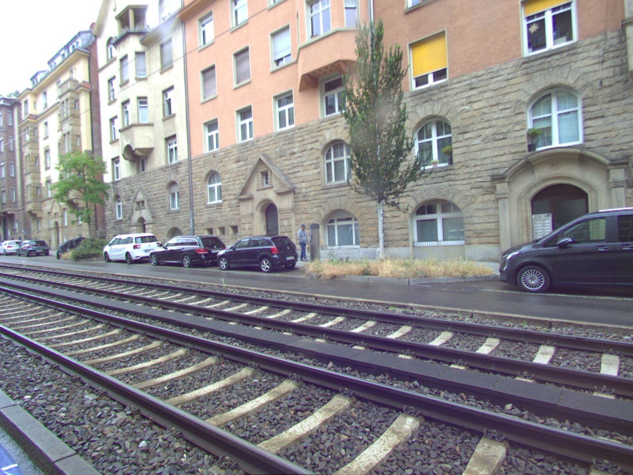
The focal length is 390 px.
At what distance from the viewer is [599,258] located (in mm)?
8940

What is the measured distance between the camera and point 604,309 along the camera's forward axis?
29.1 ft

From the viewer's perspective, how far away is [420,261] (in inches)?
547

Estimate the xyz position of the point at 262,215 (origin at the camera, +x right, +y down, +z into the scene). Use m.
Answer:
(-3.11, -1.25, 22.30)

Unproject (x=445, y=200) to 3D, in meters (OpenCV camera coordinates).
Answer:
(5.14, -1.45, 16.22)

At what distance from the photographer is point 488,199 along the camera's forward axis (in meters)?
14.8

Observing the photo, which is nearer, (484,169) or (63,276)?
(484,169)

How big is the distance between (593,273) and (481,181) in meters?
6.46

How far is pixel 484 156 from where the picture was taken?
14.8 metres

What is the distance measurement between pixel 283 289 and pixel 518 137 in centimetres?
978

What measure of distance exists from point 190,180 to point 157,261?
7.43 meters

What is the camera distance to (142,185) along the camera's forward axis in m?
29.6

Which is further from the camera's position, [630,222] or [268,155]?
[268,155]

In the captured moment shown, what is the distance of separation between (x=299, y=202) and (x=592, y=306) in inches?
528

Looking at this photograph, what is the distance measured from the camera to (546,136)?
47.0 ft

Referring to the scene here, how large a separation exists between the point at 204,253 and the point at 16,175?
4619 cm

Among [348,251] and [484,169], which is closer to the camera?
[484,169]

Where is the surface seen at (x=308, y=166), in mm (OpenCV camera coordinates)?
(-432, -3446, 19724)

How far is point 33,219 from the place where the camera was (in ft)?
146

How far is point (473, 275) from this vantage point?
1188cm

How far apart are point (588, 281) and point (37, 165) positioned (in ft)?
170

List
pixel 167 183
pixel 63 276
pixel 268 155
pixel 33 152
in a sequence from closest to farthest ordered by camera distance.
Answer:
pixel 63 276, pixel 268 155, pixel 167 183, pixel 33 152

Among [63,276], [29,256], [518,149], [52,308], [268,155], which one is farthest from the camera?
[29,256]
